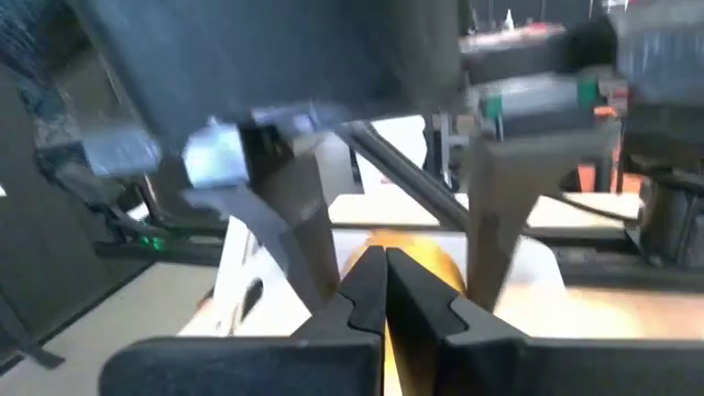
Who's farther from the camera here, pixel x=639, y=232 or pixel x=274, y=150? Format: JSON
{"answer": "pixel x=639, y=232"}
Which of pixel x=524, y=135 and pixel x=318, y=255 is at the greater distance from the camera? Format: JSON
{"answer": "pixel x=318, y=255"}
Could you estimate how far pixel x=409, y=266 is from the camera? Measure in centimetres. Format: JSON
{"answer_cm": 9.0}
Can you see whether pixel x=442, y=308 or pixel x=502, y=156 is farther from the camera? Format: JSON
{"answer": "pixel x=502, y=156"}
distance pixel x=502, y=156 and pixel x=524, y=135
Measure in centimetres. Format: JSON
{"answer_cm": 1.0}
From pixel x=318, y=255, how far is pixel x=442, y=308? Measure in centimetres. Format: JSON
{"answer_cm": 7.5}
